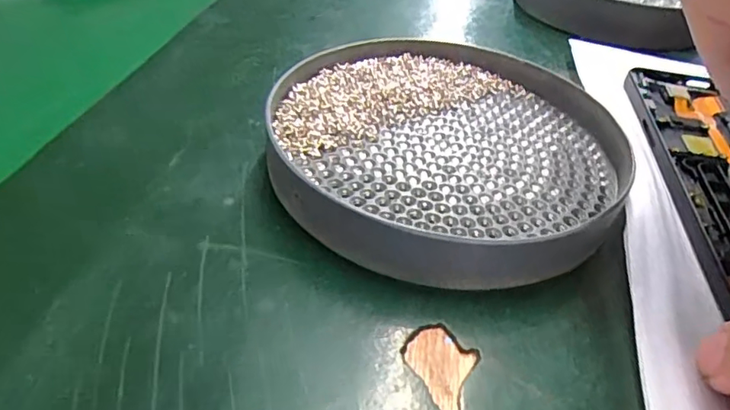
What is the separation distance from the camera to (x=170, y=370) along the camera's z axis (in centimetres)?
11.9

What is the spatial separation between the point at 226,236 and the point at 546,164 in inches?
4.10

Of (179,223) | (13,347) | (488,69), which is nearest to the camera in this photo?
(13,347)

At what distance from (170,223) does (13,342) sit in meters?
0.047

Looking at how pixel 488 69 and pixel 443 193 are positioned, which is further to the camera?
pixel 488 69

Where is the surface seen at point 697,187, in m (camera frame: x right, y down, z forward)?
(0.113, -0.006, 0.181)

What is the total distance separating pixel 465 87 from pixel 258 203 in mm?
95

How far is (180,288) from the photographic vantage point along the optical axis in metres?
0.136

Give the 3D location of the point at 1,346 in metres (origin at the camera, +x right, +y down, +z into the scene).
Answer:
(-0.079, 0.031, 0.119)

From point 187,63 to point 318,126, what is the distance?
0.081m

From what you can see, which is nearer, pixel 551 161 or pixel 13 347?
pixel 13 347

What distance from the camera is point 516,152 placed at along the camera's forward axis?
0.593 feet

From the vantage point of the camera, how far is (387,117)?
0.619ft

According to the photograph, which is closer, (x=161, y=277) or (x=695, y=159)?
(x=161, y=277)

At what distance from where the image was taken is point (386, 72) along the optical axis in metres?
0.207

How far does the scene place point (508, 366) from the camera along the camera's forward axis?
12.7 cm

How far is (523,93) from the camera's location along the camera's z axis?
0.211 metres

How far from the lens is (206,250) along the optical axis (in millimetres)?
146

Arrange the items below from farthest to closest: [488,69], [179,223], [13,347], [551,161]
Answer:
[488,69], [551,161], [179,223], [13,347]

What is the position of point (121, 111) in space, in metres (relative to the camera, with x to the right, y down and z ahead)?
(-0.084, -0.032, 0.189)

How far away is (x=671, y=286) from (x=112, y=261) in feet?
0.484

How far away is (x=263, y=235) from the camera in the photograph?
0.507ft

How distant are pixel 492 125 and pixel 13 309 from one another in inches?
5.99
